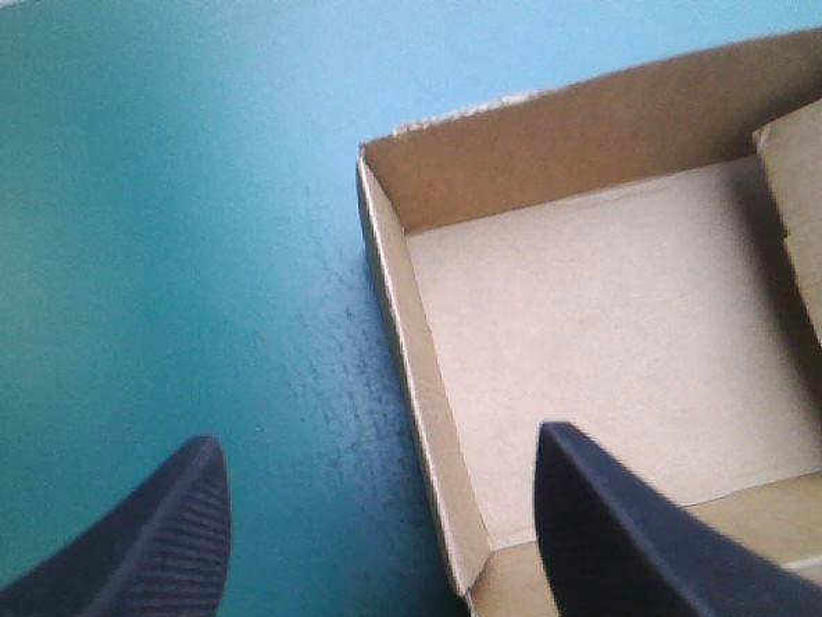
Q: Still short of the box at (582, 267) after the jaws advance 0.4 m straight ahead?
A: no
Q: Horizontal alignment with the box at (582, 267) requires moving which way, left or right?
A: right
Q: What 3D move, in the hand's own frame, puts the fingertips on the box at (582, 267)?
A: right 0.123 m, down 0.052 m and forward 0.278 m
